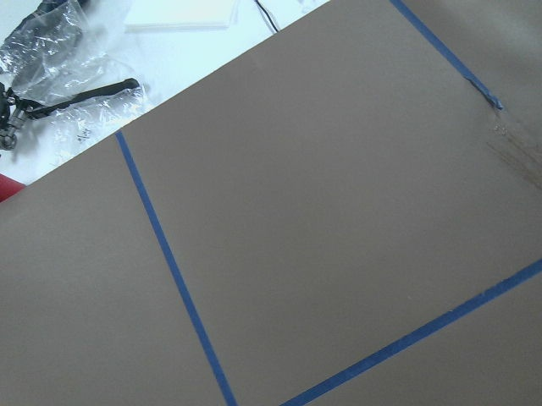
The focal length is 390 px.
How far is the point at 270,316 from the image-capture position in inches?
16.35

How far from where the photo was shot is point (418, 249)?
1.313 ft

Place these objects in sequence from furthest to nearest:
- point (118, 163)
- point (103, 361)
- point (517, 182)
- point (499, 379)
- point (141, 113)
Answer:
1. point (141, 113)
2. point (118, 163)
3. point (103, 361)
4. point (517, 182)
5. point (499, 379)

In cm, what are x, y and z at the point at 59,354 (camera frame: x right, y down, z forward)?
(-24.8, 17.5, 45.9)

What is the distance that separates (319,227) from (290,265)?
5.2 centimetres

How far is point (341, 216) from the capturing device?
16.94 inches

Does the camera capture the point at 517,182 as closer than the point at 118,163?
Yes

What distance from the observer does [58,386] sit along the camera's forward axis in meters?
0.448

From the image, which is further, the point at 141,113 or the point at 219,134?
the point at 141,113

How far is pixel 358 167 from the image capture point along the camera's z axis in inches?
17.47

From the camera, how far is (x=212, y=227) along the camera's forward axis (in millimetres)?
464

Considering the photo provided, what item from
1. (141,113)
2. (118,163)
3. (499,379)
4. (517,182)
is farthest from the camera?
(141,113)

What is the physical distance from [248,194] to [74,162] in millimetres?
260

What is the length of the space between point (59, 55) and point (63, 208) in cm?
34.6

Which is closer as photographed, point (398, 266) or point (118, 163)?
point (398, 266)

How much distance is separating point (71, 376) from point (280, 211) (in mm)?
305

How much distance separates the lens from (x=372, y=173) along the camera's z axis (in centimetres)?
43.7

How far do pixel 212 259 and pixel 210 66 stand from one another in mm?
381

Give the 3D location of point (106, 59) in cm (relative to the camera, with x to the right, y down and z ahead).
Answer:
(-30.9, -27.3, 73.7)

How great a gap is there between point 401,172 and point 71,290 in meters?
0.415

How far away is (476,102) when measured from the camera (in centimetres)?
43.4

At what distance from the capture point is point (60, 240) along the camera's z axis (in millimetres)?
509

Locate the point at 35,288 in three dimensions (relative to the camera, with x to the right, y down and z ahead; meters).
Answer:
(-0.297, 0.106, 0.495)
